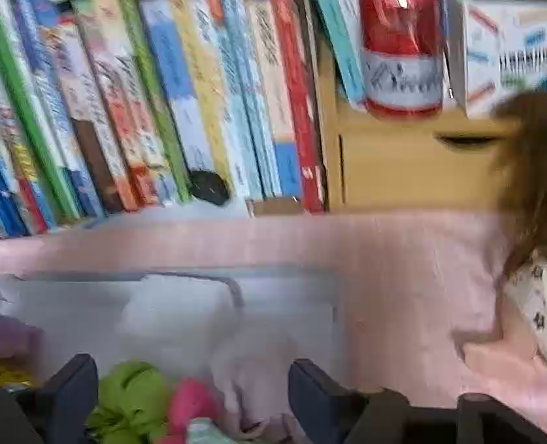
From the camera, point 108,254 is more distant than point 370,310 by 3.5 inches.
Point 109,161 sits 17.9 inches from the camera.
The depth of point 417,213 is 16.5 inches.
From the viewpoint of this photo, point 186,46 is 15.8 inches away.
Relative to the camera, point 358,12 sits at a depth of 14.4 inches.
